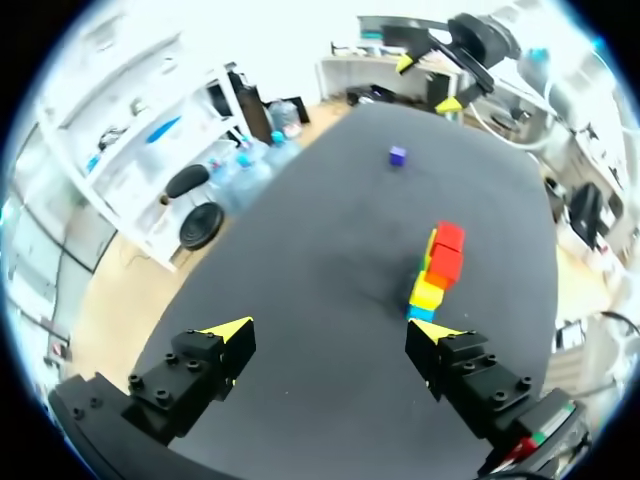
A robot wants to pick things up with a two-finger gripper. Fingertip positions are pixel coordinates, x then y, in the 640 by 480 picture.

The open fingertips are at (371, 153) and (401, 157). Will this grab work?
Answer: No

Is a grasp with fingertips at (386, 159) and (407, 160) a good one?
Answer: Yes

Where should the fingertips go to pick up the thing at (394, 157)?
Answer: [[387, 157], [408, 162]]

